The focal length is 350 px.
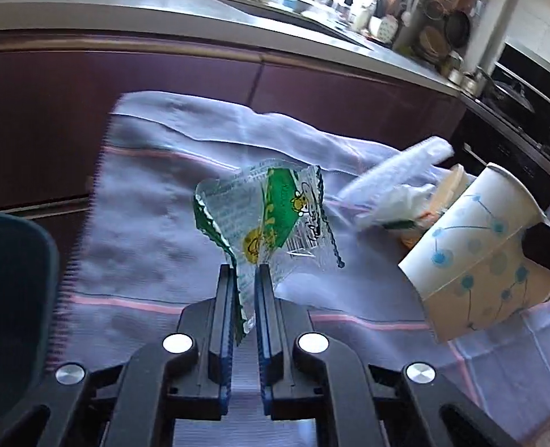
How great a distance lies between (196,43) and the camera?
551 millimetres

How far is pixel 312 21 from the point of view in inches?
48.03

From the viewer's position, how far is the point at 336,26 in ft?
4.14

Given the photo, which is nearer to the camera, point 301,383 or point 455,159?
point 301,383

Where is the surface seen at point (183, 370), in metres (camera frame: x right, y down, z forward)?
(-0.019, 0.032, 0.070)

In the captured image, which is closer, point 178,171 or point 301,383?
point 301,383

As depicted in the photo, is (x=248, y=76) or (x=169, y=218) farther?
(x=248, y=76)

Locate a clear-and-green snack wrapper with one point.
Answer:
(267, 217)

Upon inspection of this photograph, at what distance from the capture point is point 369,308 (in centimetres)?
26.2

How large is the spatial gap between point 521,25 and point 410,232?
2.23m

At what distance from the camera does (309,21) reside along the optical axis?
3.996 ft

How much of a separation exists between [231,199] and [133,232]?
12.6 centimetres

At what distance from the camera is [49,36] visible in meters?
0.37

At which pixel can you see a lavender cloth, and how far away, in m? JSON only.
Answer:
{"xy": [159, 229], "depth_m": 0.232}

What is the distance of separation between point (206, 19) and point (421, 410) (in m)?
0.62

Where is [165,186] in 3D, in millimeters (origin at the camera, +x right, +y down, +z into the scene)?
(-87, -28, 267)

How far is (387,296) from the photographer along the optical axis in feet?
0.92

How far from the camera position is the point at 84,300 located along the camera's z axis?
16.9 cm

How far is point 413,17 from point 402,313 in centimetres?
205.4
